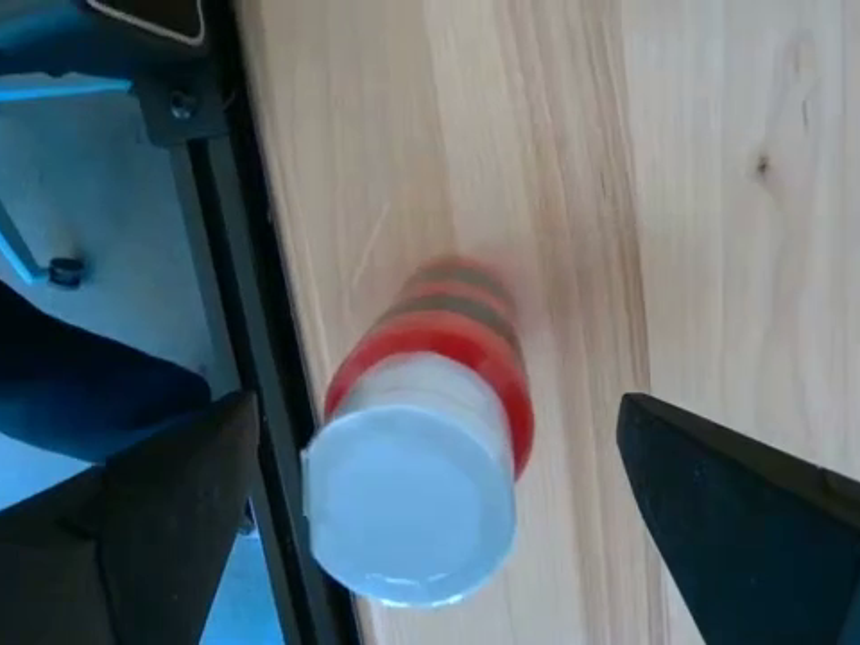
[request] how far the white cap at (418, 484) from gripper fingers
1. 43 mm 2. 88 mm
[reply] 1. 43 mm
